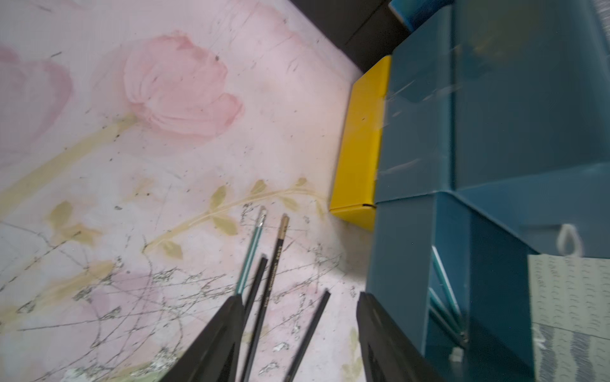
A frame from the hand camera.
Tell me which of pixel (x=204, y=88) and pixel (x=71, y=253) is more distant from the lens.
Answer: Pixel (x=204, y=88) is more distant.
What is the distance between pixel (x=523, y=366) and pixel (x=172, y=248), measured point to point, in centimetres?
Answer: It's about 36.2 cm.
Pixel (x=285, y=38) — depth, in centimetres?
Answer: Approximately 30.6 cm.
